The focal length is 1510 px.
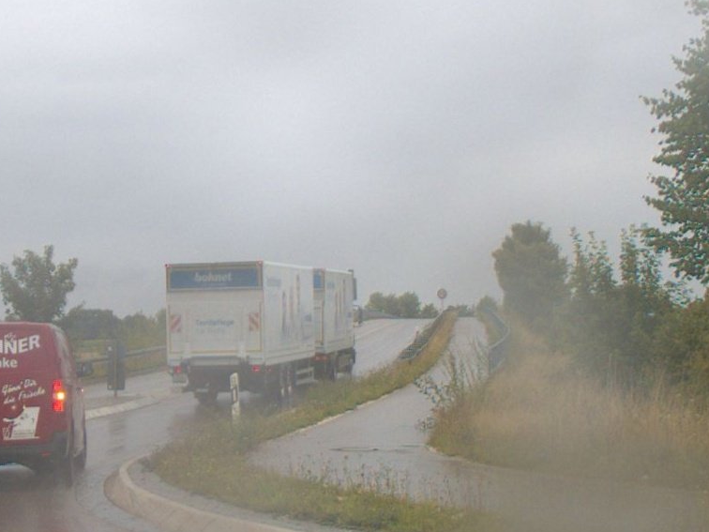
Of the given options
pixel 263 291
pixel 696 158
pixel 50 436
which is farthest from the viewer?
pixel 263 291

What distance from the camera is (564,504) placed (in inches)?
398

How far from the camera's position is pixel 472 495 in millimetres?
10744

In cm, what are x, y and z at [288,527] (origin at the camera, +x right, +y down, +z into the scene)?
(-50, 190, 1150)

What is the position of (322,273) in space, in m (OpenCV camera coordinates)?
(-0.99, 0.22, 46.52)

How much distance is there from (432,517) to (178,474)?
5.75 metres

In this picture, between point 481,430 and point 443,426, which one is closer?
point 481,430

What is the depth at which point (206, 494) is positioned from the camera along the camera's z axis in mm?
14389

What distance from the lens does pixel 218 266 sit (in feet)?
124

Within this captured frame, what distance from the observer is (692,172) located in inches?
709

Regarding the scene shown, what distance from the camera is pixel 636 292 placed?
1328 inches

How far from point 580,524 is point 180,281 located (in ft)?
94.2

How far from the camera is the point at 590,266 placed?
3464 centimetres

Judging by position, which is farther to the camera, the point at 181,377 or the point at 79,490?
the point at 181,377

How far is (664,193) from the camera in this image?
67.9ft

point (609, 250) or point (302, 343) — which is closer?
point (609, 250)

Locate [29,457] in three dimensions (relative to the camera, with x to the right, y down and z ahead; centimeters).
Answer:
(-368, 207, 1687)

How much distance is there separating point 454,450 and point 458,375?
595 centimetres

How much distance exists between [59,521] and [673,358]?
15658 mm

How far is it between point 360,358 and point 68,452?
29680 millimetres

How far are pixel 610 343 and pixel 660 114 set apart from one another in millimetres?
15245

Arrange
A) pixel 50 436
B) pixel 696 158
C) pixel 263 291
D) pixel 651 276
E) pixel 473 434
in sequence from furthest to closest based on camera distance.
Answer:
pixel 263 291
pixel 651 276
pixel 473 434
pixel 696 158
pixel 50 436

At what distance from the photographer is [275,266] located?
39.3 m
